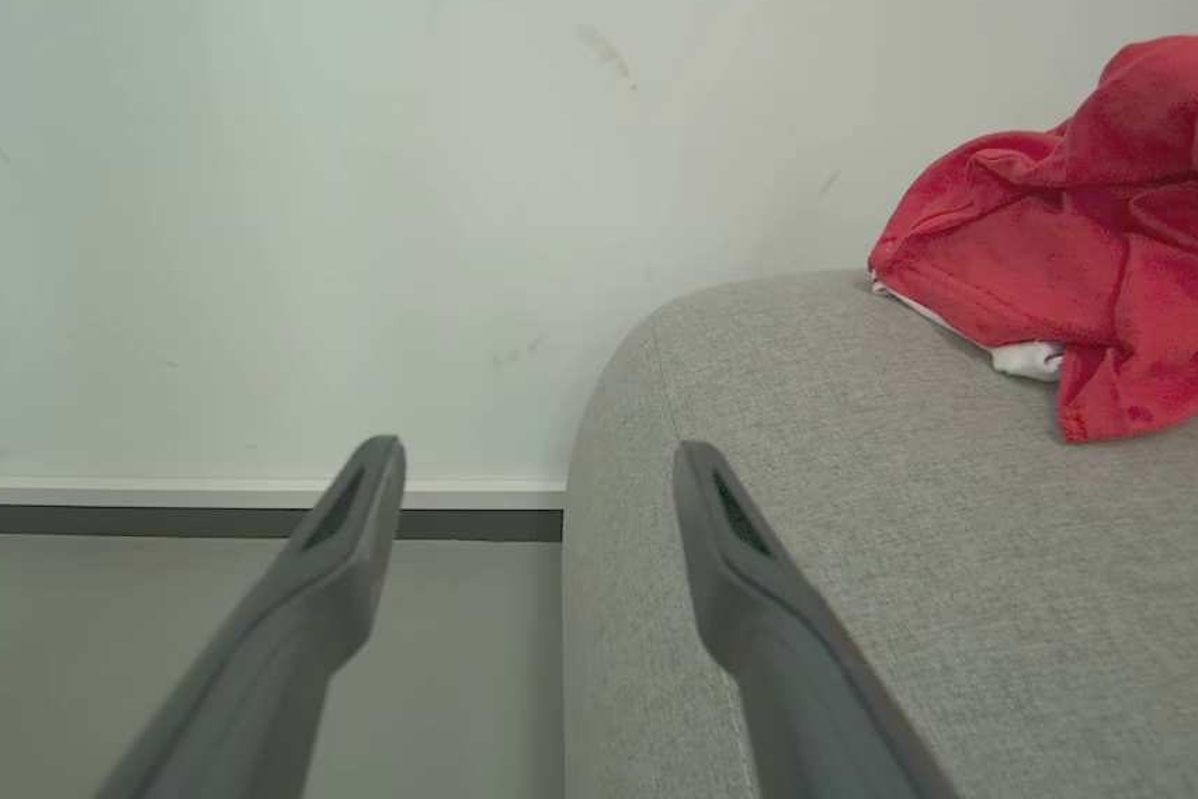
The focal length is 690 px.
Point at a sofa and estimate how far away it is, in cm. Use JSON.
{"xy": [915, 642], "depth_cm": 17.2}
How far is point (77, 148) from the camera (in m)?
0.464
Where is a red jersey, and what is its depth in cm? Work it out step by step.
Location: (1167, 222)
Opposite edges: (1126, 46), (1192, 415)
Span in the image = sqrt((1192 - 1126)^2 + (415 - 46)^2) = 375 px
Physical span: about 11.7 cm
Depth = focal length * physical span / span in the image = 690 * 11.7 / 375 = 21.5 cm
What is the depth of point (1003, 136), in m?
0.274
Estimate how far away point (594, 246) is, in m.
0.501
